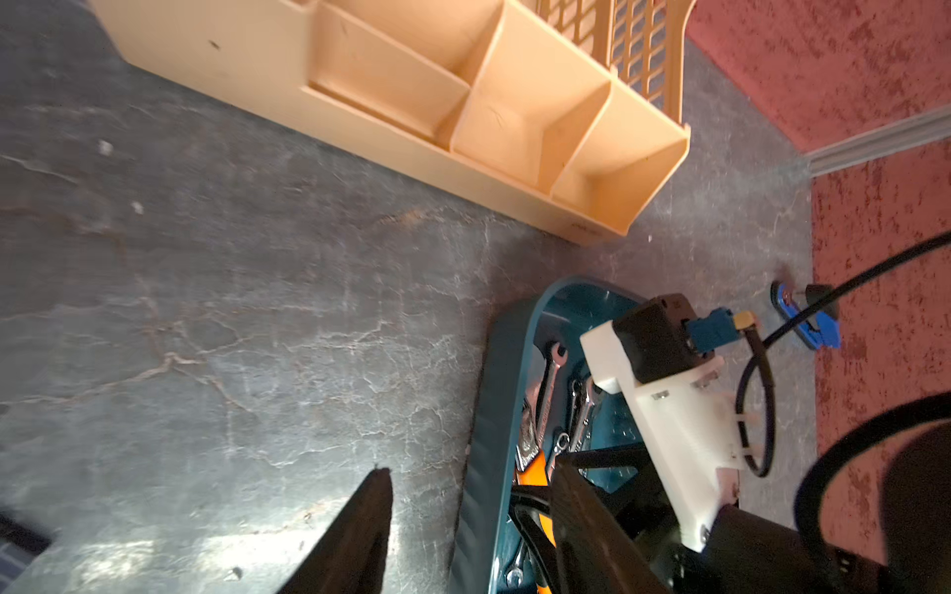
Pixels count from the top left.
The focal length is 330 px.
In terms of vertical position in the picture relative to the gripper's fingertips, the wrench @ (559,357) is further up.
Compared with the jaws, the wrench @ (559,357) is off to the right.
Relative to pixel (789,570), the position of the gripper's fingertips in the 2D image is higher.
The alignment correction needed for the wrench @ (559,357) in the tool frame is 75 millimetres right and 84 millimetres down.
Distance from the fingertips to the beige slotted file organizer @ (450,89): 184 millimetres.
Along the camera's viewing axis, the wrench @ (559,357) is 283 millimetres out.
